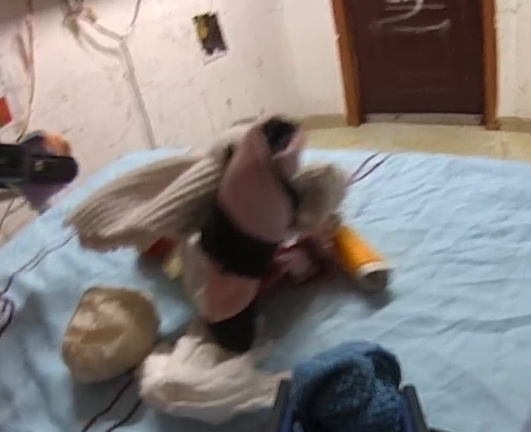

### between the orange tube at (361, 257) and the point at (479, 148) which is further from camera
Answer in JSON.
{"value": "point at (479, 148)"}

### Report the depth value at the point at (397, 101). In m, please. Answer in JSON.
{"value_m": 2.54}

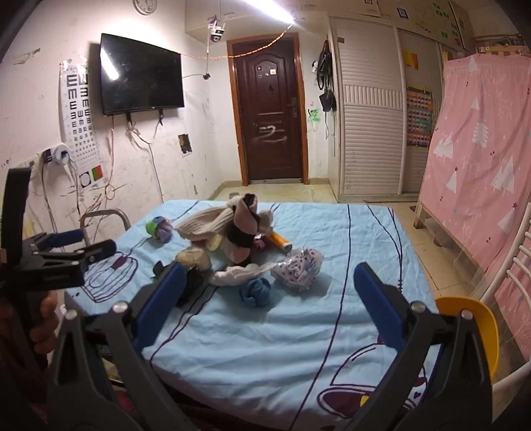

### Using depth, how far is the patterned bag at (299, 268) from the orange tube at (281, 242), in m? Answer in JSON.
{"value_m": 0.08}

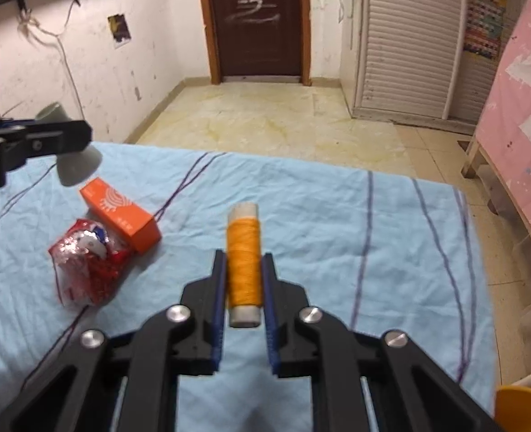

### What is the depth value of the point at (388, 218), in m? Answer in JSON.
{"value_m": 0.21}

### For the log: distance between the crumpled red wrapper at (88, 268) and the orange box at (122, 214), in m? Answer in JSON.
{"value_m": 0.05}

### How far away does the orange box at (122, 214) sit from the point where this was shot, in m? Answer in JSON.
{"value_m": 0.19}

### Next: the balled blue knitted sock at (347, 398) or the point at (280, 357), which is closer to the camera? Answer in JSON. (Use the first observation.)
{"value": "balled blue knitted sock at (347, 398)"}

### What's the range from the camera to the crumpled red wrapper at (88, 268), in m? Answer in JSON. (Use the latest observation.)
{"value_m": 0.16}

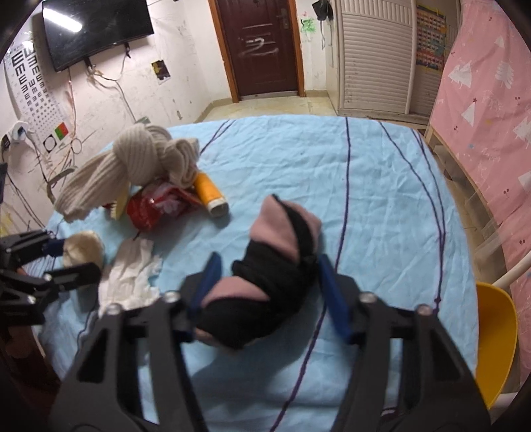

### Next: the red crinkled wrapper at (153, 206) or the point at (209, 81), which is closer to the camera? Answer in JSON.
{"value": "red crinkled wrapper at (153, 206)"}

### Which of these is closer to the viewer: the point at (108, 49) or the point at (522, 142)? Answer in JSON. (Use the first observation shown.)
{"value": "point at (108, 49)"}

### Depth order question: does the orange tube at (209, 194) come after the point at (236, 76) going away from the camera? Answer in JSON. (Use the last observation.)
{"value": false}

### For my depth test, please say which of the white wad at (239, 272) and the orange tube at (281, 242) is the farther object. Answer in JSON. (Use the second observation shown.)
{"value": "orange tube"}

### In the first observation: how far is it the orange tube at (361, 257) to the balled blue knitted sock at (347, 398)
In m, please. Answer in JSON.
{"value_m": 0.13}

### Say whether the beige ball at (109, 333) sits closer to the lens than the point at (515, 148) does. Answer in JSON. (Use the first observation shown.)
{"value": true}

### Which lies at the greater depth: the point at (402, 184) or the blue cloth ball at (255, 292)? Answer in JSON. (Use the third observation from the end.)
{"value": "point at (402, 184)"}

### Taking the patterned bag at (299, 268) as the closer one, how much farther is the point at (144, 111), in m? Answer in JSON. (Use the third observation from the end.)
{"value_m": 0.93}

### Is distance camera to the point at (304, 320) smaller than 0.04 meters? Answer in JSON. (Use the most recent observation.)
{"value": false}

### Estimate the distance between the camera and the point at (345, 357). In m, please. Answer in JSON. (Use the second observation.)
{"value_m": 0.15}

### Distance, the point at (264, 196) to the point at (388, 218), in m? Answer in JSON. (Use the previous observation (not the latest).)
{"value_m": 0.10}

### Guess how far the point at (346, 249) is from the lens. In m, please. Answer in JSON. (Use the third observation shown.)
{"value_m": 0.20}

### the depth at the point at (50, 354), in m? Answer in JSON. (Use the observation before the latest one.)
{"value_m": 0.13}

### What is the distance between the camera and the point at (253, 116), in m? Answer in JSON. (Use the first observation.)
{"value_m": 2.25}

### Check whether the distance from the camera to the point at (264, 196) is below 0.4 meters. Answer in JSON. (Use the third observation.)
{"value": true}

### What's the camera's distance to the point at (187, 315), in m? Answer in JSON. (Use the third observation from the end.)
{"value_m": 0.20}

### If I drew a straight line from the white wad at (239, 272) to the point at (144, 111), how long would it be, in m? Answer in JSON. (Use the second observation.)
{"value_m": 1.52}

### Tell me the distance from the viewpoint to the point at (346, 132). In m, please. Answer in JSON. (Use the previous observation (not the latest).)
{"value_m": 1.72}

